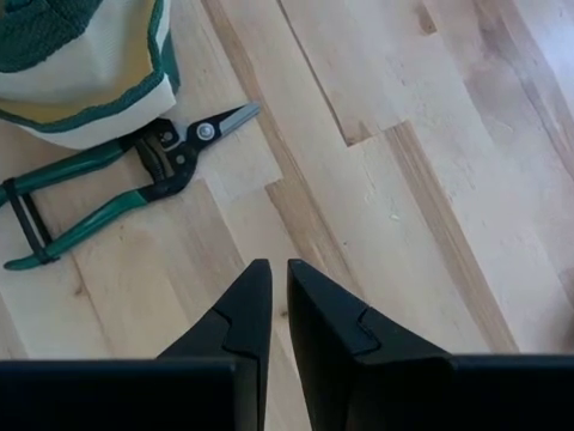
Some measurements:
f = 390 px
Work out how far pixel (44, 297) is from pixel (139, 242). Report lengths in centimetres. A rough figure will do. Digits only.
6
Distance between pixel (252, 50) and pixel (489, 244) please
Report lengths in centimetres. A rough figure will do. Digits only.
19
Pixel (354, 193) — depth in centimetres? A rough figure will do. Digits only.
24
distance camera pixel (44, 297)
Report lengths in centimetres. A rough figure will do. Digits only.
21
